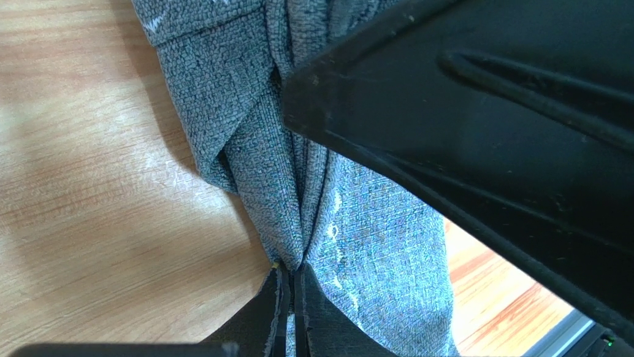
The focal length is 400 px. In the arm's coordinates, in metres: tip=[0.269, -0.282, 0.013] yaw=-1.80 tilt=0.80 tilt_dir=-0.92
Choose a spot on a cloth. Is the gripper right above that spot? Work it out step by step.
Cloth: at (338, 219)
Spot straight below the gripper: (281, 268)
Offset right in the picture ≈ 0.017 m
Offset up in the picture ≈ 0.019 m
Picture right, in the arm's axes = (cos(yaw), sin(yaw)) = (cos(-1.80), sin(-1.80)) = (-0.227, -0.974)
Picture up, in the arm's axes = (-sin(yaw), cos(yaw)) = (0.974, -0.227)
Move = offset right × picture right + offset up × picture up = 0.017 × (-0.227, -0.974) + 0.019 × (0.974, -0.227) = (0.015, -0.021) m
New position = tip + move = (0.269, -0.282) + (0.015, -0.021) = (0.284, -0.303) m
Length of the move = √(0.015² + (-0.021)²) = 0.026 m
Lined up (within 0.02 m)? 0.026 ≥ 0.02, so no
